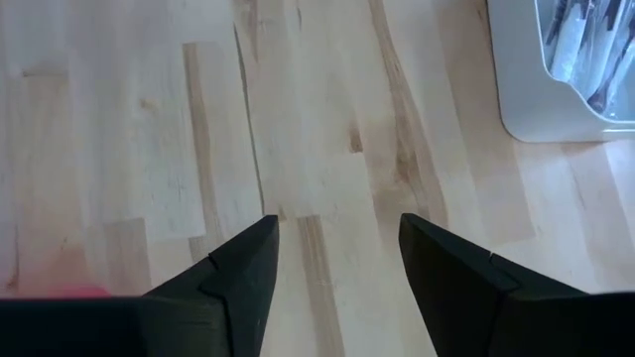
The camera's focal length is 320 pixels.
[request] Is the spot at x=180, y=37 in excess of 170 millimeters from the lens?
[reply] Yes
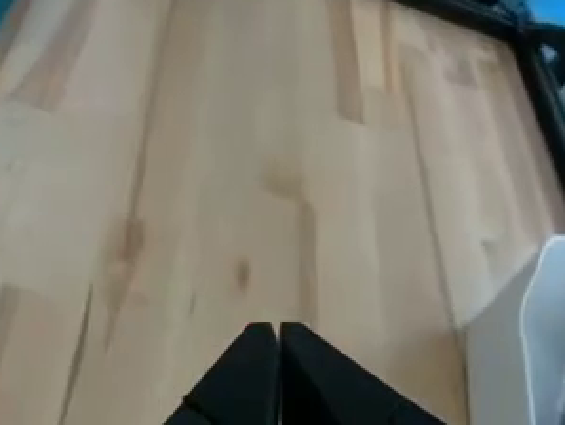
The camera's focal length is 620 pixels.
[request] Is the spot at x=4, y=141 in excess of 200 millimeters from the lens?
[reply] Yes
